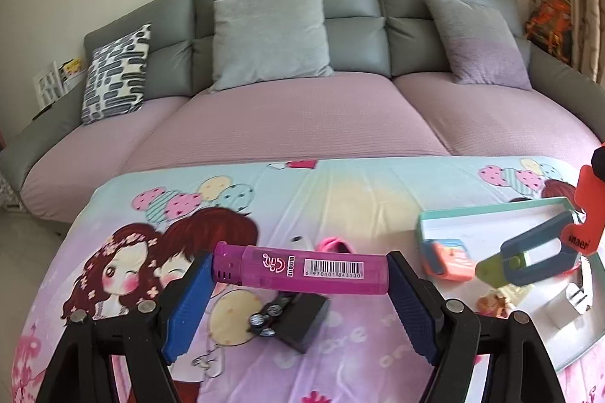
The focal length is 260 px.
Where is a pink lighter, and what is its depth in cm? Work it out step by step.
Pixel: (299, 269)
Edges: (298, 292), (301, 250)
Span in the image = sqrt((301 - 298)^2 + (292 - 250)^2) = 42 px
Physical span: about 1.8 cm
Depth = focal length * physical span / span in the image = 260 * 1.8 / 42 = 11.1 cm
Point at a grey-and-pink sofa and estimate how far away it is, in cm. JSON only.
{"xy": [299, 121], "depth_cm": 53.9}
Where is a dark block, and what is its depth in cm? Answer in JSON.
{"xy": [305, 320], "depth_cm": 19.7}
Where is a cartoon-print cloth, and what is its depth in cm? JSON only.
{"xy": [332, 372], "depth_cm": 18.6}
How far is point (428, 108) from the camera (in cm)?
61.0
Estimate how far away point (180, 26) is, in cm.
86.7
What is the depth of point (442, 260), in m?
0.201
